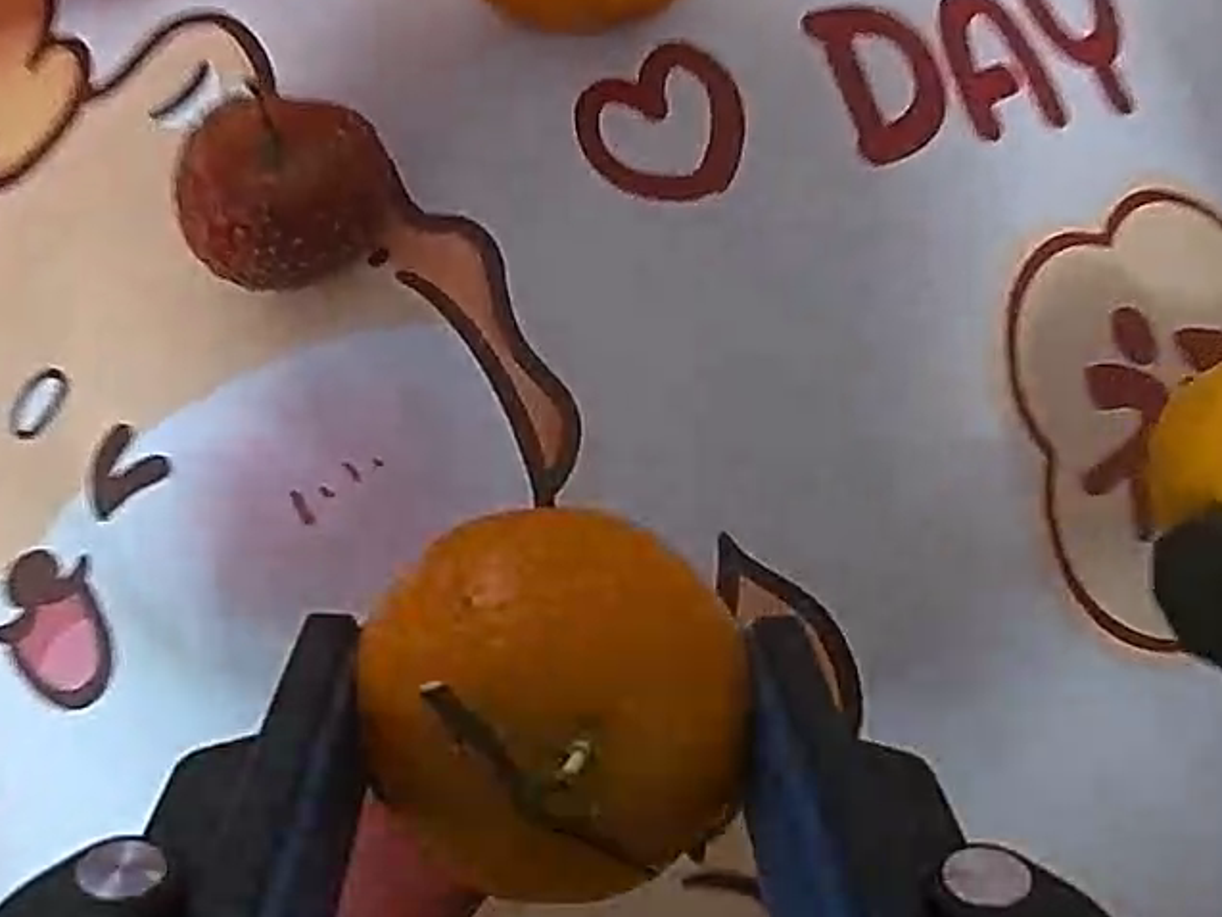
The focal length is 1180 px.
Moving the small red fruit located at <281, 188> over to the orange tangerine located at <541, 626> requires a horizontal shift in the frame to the right.
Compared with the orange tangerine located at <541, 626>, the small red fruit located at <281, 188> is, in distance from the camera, farther.
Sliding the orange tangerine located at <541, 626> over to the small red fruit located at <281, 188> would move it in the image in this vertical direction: up.
